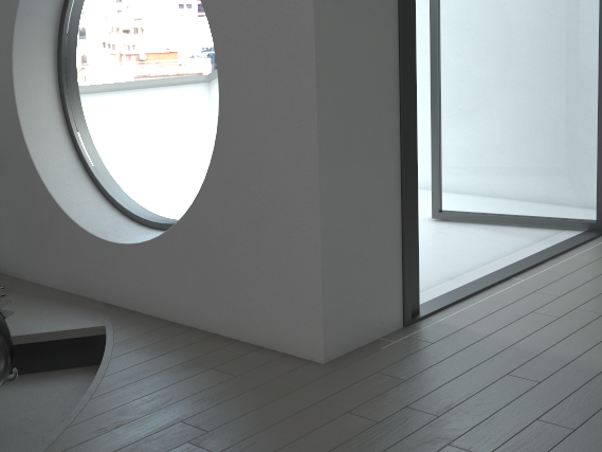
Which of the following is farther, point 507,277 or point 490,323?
point 507,277

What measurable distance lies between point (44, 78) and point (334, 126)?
1978 mm

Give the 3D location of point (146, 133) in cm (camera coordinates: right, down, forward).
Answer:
(-375, -224, 2276)

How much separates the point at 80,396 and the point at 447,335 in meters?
1.49

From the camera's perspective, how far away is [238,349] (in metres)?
3.77

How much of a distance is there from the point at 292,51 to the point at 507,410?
1.46m

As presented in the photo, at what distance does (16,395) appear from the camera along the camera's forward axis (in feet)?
12.7

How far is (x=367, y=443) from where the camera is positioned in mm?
2935

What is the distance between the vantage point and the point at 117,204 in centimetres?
469

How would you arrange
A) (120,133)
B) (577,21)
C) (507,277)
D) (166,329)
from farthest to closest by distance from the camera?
(577,21)
(120,133)
(507,277)
(166,329)

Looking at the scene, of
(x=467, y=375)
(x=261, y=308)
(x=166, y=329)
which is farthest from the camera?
(x=166, y=329)

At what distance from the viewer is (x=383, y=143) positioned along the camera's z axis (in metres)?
3.72

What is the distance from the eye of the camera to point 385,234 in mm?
3798

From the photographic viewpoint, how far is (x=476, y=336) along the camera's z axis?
12.6 ft

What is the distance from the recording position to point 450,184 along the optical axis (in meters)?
27.1

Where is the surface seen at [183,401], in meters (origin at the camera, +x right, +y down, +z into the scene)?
(-0.40, 0.60, 3.29)

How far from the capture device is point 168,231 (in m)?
4.05

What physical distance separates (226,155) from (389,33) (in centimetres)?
81

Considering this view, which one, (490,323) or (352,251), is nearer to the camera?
(352,251)

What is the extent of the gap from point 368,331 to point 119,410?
1057 mm

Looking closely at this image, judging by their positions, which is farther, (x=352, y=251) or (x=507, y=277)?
(x=507, y=277)

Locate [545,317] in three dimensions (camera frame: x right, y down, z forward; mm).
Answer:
(1046, 387, 4033)

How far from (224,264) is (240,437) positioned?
100cm
